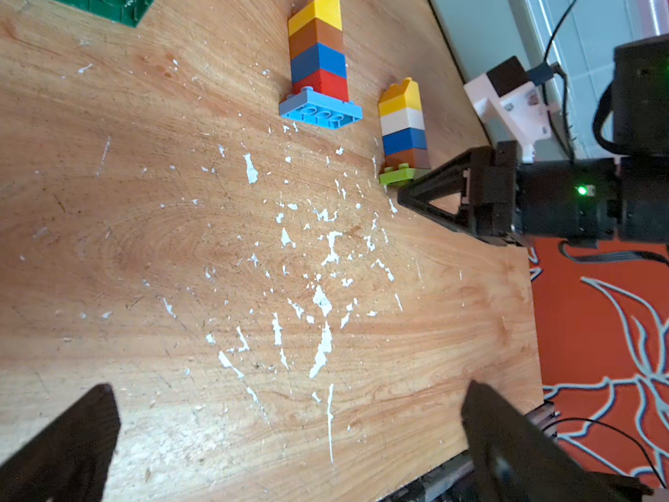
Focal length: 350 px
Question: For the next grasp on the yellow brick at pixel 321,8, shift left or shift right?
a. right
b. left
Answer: a

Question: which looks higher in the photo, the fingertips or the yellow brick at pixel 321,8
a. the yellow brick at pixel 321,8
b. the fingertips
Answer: a

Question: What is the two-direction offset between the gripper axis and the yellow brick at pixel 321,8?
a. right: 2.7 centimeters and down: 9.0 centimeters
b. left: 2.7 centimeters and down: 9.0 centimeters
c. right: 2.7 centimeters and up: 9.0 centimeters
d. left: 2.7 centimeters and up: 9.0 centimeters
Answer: c

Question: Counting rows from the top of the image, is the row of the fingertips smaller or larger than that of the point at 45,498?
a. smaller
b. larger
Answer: a

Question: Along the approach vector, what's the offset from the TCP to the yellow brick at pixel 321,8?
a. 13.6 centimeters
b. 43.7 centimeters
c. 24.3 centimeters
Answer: c

